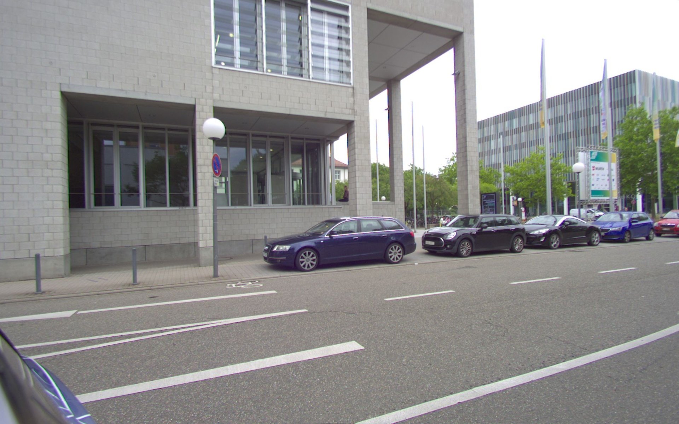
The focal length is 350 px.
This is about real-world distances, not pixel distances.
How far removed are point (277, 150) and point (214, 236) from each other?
825cm

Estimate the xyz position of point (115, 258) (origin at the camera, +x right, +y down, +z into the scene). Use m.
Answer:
(-7.31, 1.54, 11.82)

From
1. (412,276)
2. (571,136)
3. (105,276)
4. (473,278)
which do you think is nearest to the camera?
(473,278)

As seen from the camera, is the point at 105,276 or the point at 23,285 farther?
the point at 105,276

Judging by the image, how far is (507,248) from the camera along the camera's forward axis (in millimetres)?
12949

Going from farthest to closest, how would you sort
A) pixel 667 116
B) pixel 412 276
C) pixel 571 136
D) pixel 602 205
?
pixel 571 136
pixel 667 116
pixel 602 205
pixel 412 276

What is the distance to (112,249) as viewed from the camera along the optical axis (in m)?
11.8

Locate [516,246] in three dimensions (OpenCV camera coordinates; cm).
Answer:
(671, 129, 1301)

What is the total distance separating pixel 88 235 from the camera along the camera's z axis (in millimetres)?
11548

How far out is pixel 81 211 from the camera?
1259cm

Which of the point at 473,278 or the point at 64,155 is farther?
the point at 64,155

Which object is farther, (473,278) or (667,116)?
(667,116)

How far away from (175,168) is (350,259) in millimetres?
14526

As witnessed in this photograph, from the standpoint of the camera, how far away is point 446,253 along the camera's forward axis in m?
12.0

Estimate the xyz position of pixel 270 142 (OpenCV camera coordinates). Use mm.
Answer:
(-2653, -2768, 14616)

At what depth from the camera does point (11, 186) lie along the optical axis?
8.74 metres

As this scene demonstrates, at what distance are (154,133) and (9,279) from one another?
628 cm

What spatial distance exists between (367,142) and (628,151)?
1455 inches

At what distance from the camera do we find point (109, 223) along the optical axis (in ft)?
38.6

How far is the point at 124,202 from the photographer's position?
13047 millimetres

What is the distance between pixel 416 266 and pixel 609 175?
64.3 feet

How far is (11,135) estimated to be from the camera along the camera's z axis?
346 inches

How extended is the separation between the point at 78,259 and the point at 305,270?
773cm
